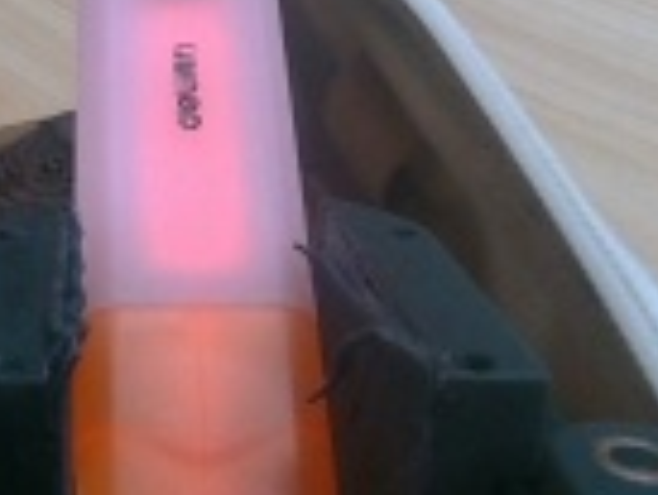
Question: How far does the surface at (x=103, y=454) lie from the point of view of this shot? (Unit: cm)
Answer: 8.8 cm.

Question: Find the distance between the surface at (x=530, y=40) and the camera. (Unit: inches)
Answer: 14.1 in.

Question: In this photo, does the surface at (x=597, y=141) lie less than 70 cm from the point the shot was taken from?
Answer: Yes.

